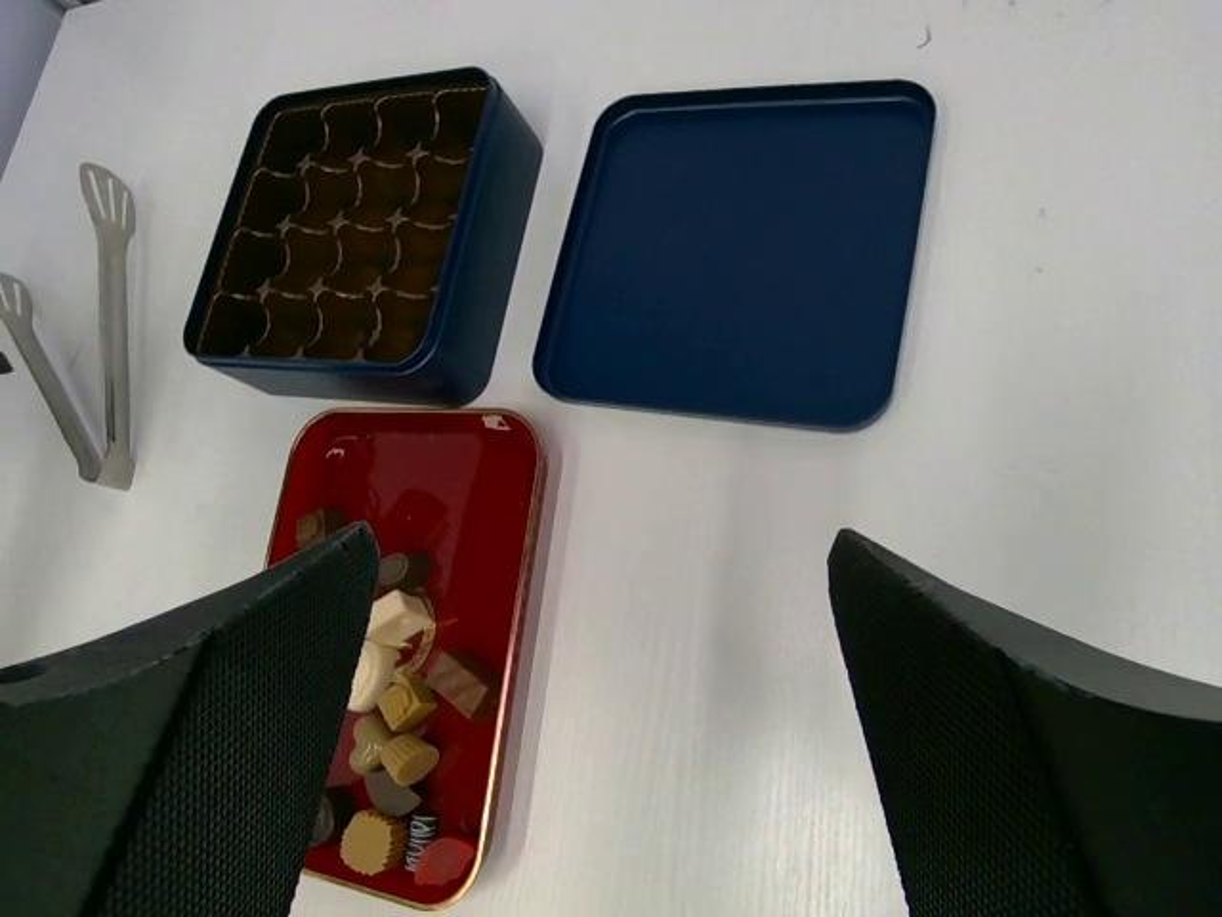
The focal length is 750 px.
Input: To help a person at the camera spot the lid at (736, 249), should I tell them it's left or right of the chocolate at (392, 707)?
Output: right
Input: Which way should the wrist shift in the image, left or right, to go from hovering above the chocolate at (392, 707) to hovering above the lid at (736, 249)?
Output: right
Input: Does the box at (487, 249) need a bigger clear spot on the shelf than the chocolate at (392, 707) before the robot sets it down?
Output: yes
Input: In a largest-first ranking, would it be wrong to place the chocolate at (392, 707) behind the box at (487, 249)?
Output: no
